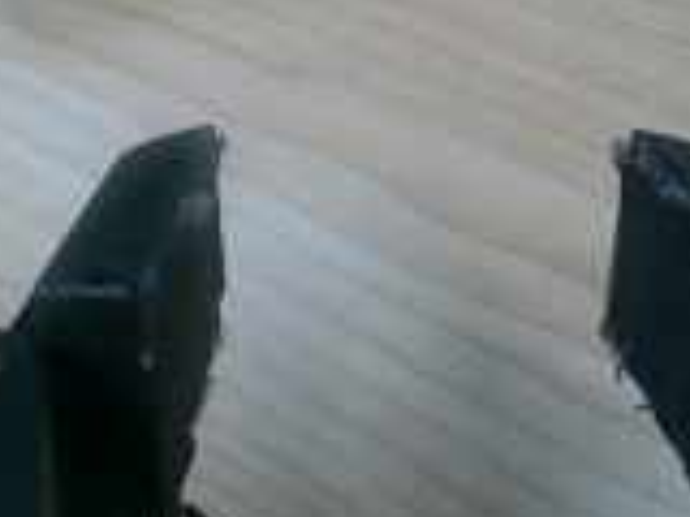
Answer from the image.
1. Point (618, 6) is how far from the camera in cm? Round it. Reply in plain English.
From the viewpoint of this photo, point (618, 6) is 20 cm away.
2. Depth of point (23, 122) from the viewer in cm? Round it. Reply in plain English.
The z-distance from the camera to point (23, 122) is 18 cm.
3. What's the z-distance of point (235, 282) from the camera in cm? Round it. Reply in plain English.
In this image, the depth of point (235, 282) is roughly 17 cm.
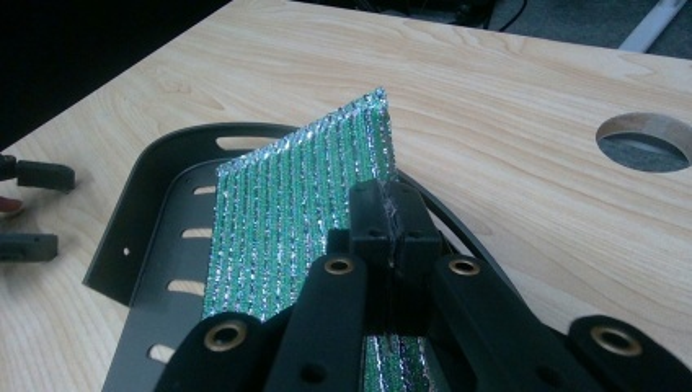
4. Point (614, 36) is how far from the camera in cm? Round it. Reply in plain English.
From the viewpoint of this photo, point (614, 36) is 118 cm away.
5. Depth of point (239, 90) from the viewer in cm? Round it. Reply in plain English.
The z-distance from the camera to point (239, 90) is 37 cm.
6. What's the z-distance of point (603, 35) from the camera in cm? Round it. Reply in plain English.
In this image, the depth of point (603, 35) is roughly 120 cm.
